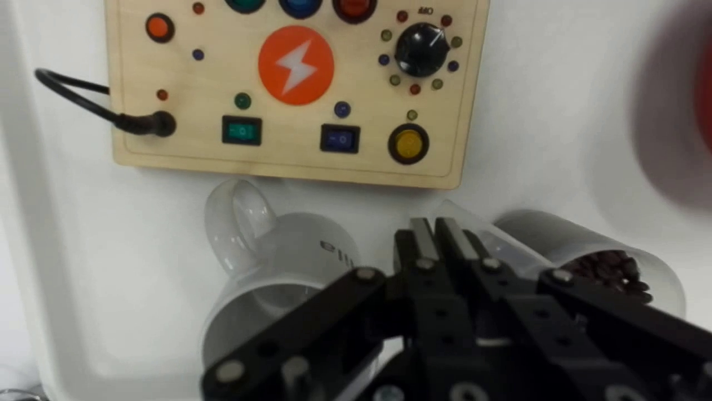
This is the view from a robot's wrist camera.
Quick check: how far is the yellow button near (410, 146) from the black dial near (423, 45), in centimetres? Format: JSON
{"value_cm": 5.3}
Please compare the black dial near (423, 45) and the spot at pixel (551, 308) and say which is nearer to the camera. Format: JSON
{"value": "spot at pixel (551, 308)"}
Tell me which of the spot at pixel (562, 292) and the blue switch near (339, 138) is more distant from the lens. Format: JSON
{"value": "blue switch near (339, 138)"}
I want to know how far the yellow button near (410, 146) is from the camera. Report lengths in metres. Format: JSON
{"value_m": 0.227}
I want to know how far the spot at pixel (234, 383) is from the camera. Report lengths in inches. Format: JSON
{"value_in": 3.2}
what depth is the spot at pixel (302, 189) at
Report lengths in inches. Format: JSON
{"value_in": 10.2}
